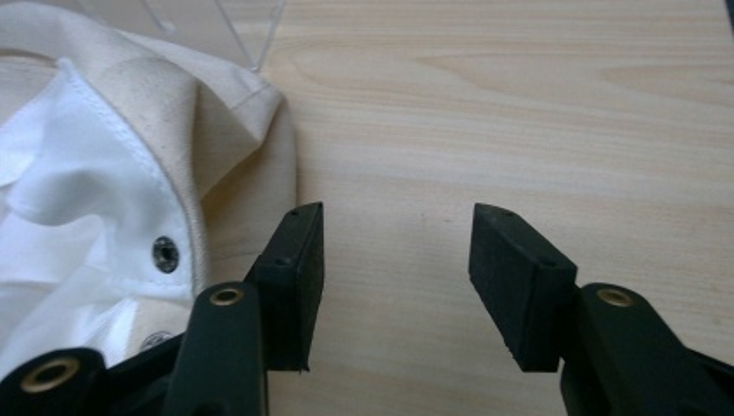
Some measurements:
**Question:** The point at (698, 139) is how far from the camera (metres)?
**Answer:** approximately 0.154 m

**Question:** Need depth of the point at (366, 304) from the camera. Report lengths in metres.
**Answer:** approximately 0.147 m

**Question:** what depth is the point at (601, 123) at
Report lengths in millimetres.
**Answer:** approximately 162 mm

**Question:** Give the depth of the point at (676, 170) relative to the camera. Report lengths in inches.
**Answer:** approximately 5.9 in

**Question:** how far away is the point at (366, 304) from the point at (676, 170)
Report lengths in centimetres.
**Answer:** approximately 13.5 cm

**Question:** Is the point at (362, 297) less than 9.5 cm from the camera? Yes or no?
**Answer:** no

